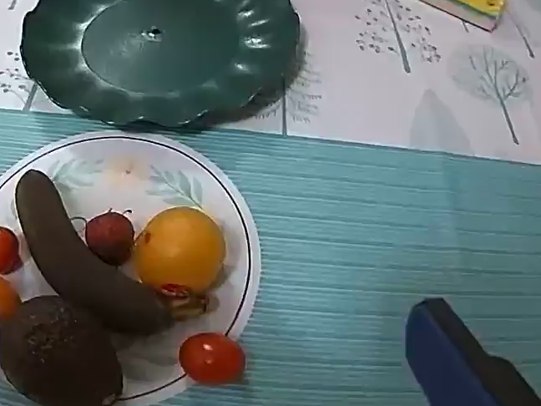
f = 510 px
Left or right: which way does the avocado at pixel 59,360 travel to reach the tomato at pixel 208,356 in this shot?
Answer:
Right.
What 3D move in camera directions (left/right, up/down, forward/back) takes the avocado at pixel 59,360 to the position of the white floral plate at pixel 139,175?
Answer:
Right by 1.0 inches, then up by 3.4 inches, then forward by 5.2 inches.
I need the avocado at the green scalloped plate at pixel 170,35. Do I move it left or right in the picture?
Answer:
Right.
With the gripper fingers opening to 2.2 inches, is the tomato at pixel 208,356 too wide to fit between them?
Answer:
No.
